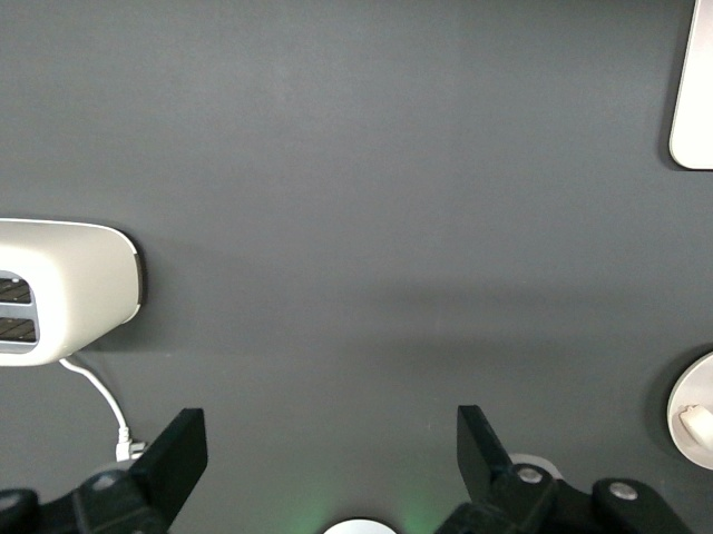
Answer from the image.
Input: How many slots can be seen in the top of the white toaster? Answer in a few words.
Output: Two slots
Input: Let me know the depth of pixel <175, 356>.
Output: ~61.1 cm.
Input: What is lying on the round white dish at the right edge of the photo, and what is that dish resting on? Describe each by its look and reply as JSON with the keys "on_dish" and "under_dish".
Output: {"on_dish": "a small whitish piece", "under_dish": "a grey surface"}
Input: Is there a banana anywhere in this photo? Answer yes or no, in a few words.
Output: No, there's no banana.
Input: How far is pixel <262, 226> from where the picture was taken?
Output: ~56.5 cm.
Input: Tell me how far into the scene pixel <442, 505> sits, measured from the camera.
Output: ~66.4 cm.
Input: Range to the toaster at pixel <56, 289>?
Output: ~42.8 cm.
